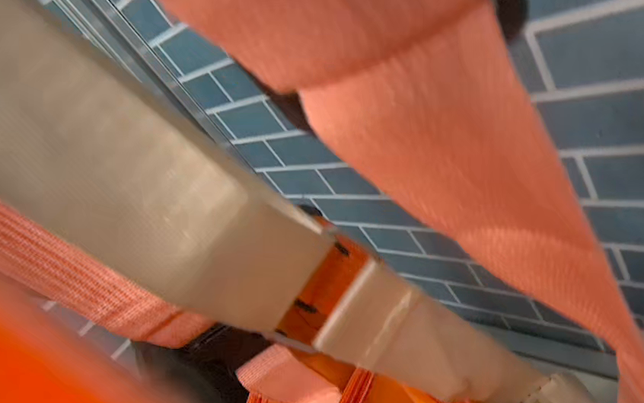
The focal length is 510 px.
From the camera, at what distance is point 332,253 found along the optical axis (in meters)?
0.157

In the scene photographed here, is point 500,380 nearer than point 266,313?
No

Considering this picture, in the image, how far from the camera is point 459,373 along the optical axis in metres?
0.200

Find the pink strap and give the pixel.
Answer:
(384,27)

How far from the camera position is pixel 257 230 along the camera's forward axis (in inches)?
5.46

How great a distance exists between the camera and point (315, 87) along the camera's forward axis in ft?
0.273

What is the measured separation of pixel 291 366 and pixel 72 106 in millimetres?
256

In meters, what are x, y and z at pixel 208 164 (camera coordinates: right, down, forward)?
(-0.023, -0.007, 0.130)

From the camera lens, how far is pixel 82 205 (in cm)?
12.9

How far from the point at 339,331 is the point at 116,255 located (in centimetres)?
6.5

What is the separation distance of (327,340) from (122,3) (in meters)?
0.560

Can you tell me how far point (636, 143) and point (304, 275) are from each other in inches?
8.89

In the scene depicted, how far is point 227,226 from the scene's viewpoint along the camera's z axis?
0.439 ft

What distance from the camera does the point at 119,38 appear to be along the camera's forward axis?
670 millimetres

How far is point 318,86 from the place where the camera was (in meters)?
0.082

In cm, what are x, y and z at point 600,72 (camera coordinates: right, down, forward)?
(15.2, -6.8, 26.1)
